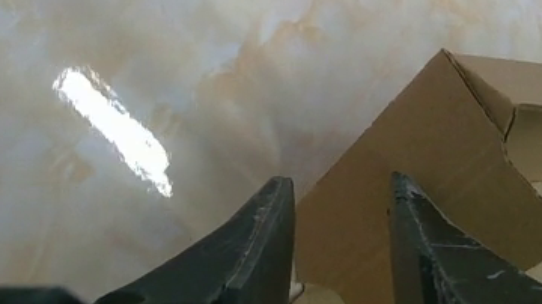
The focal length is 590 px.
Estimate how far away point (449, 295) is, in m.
0.075
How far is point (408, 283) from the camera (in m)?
0.096
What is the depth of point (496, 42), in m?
0.283
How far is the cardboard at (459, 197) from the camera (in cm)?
14.3
